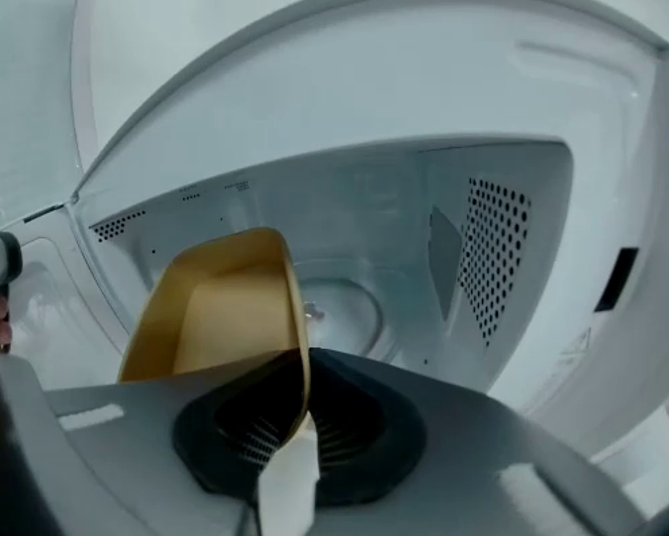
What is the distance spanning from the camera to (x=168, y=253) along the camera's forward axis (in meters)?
0.203

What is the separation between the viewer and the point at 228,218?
11.96 inches

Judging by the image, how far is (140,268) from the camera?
161mm

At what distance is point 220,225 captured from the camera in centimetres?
29.0

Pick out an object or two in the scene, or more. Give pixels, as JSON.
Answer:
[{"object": "round turntable hub", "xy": [337, 310]}]
